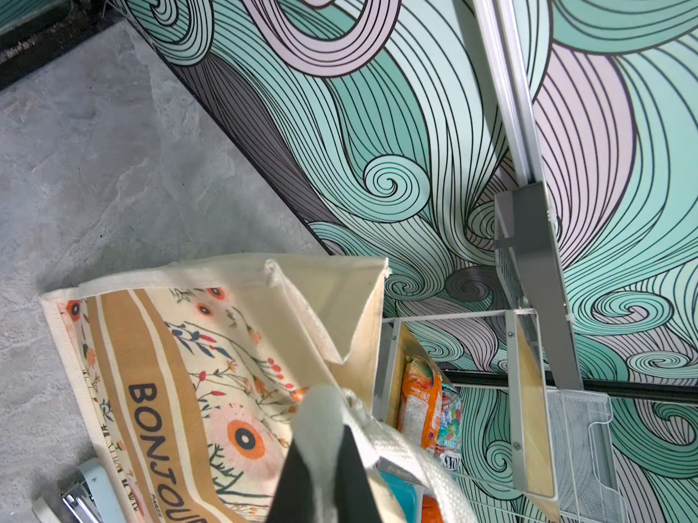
Tell me: pixel <203, 101> or pixel <75, 226>, which is nearer the camera?
pixel <75, 226>
Which one's nearer, pixel <102, 381> or pixel <635, 72>?
pixel <102, 381>
camera distance: pixel <145, 470> less than pixel <644, 193>?
yep
Please tell me the depth of pixel <385, 151> as seen from the camera.
19 in
Find the distance between pixel <145, 470> and pixel <385, 151>.
19 in
